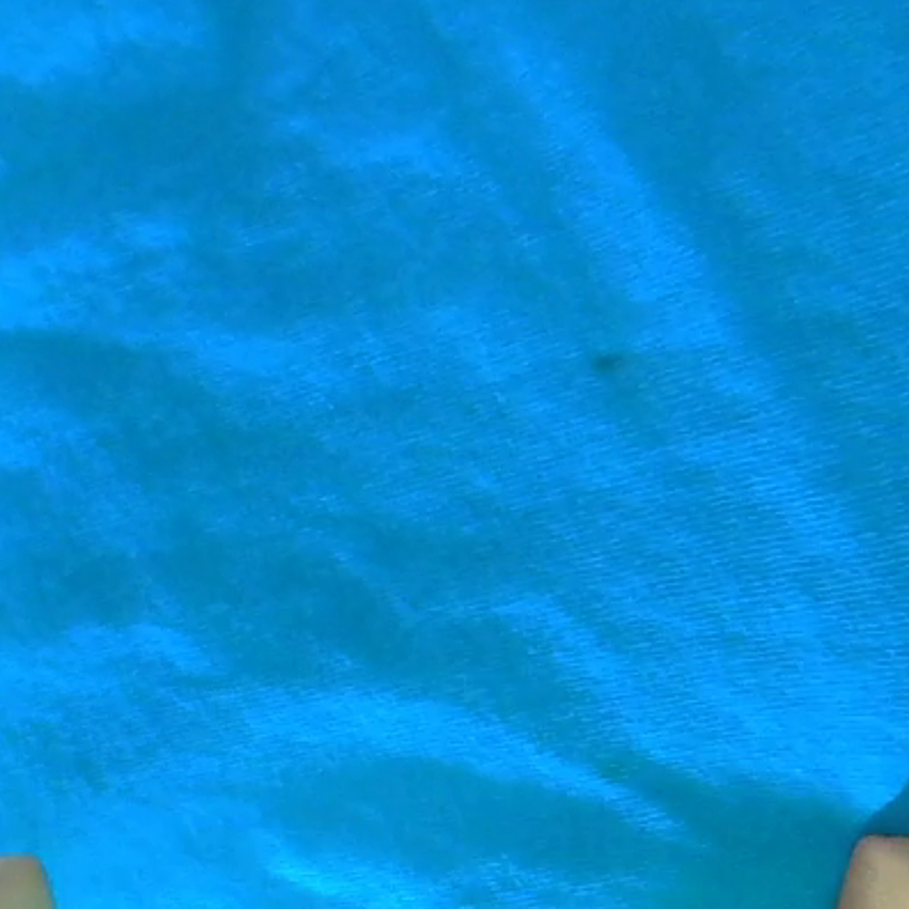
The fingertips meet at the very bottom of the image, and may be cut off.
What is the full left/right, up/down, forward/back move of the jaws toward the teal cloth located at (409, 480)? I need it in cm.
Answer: Left: 0 cm, up: 4 cm, forward: 1 cm.
